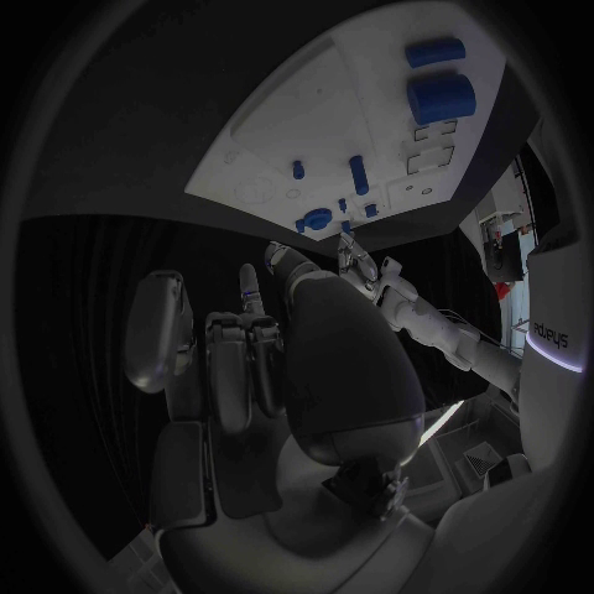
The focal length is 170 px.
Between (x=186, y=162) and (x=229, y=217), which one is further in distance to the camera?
(x=229, y=217)

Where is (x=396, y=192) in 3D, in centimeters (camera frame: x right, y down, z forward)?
(19.4, -15.5, 25.2)

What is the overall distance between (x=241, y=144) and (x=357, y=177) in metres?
0.13

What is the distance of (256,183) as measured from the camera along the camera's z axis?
21.3 cm

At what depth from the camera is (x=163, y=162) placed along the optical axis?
13.6cm

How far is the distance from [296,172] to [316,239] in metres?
0.34

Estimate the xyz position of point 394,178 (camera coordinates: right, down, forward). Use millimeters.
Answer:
(171, -158, 223)

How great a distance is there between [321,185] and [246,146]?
0.12m

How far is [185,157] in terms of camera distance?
143mm

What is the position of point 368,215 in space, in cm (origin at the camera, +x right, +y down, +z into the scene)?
(16.0, -13.6, 31.6)

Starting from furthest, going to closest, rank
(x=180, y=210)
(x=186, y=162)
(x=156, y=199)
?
(x=180, y=210), (x=156, y=199), (x=186, y=162)

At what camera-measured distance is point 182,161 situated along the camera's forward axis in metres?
0.15

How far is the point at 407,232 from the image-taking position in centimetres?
50.4

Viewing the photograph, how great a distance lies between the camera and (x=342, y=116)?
0.12 meters

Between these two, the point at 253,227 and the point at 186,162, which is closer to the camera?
the point at 186,162

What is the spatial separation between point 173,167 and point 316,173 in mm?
181

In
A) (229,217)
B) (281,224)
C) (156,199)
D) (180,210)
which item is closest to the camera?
(156,199)

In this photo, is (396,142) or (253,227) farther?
(253,227)

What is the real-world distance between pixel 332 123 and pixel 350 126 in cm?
2.1

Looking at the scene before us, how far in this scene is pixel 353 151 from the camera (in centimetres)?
15.7

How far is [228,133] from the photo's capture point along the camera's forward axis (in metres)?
0.13

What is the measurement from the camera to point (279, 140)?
136 millimetres

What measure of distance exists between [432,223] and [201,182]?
64.5cm
